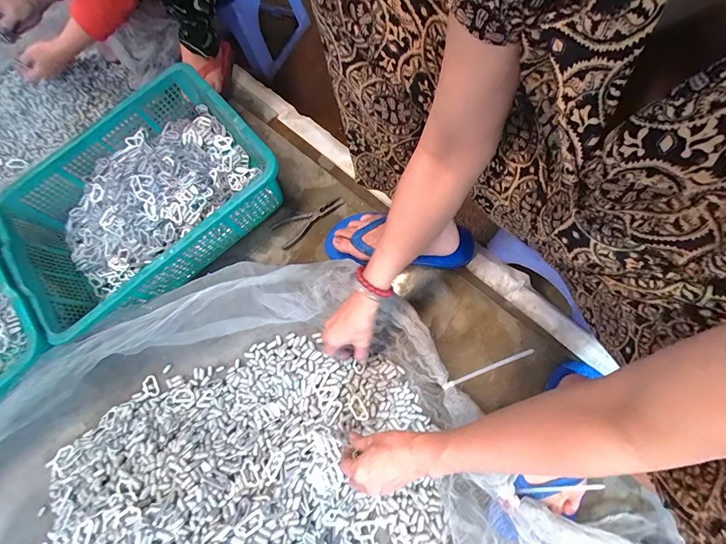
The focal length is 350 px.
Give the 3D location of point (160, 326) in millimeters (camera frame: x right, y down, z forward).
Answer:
(-315, 84, 550)

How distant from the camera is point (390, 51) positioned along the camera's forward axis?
13.39 inches

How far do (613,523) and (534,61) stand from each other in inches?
22.52

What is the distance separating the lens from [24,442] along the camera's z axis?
1.947 feet

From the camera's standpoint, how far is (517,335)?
1.854 ft

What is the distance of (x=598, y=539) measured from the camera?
1.429 feet

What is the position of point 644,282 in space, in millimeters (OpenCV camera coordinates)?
(279, 10, 350)

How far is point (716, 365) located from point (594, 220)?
203mm

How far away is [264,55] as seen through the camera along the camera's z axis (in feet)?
3.132

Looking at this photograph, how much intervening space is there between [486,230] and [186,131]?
67.7 cm

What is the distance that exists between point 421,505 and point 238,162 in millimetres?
700

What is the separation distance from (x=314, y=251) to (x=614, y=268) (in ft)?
1.546

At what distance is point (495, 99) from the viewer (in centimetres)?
30.4

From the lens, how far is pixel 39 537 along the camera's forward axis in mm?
567

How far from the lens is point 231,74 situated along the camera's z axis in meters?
0.841

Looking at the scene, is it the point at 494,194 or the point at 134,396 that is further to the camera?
the point at 134,396

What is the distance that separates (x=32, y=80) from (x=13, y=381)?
0.609 meters

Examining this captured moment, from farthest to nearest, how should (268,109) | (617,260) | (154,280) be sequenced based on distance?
(268,109) > (154,280) > (617,260)

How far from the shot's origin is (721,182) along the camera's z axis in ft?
0.509

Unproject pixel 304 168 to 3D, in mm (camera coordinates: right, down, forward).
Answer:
(-119, -211, 719)

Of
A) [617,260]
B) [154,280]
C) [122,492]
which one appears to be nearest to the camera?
[617,260]

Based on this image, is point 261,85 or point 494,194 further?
point 261,85

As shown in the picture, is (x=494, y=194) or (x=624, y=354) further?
(x=494, y=194)
